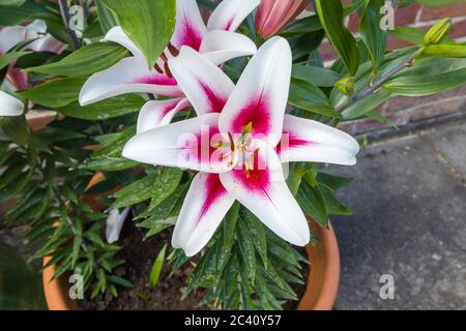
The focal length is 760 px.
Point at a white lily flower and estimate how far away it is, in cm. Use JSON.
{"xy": [239, 145], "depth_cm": 61.5}
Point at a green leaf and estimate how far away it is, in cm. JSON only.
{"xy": [85, 60], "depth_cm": 63.0}
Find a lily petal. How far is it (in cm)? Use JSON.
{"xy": [261, 93], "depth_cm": 59.3}
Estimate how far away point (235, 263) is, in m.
0.874
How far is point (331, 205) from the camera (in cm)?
81.1
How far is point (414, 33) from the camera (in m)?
0.720
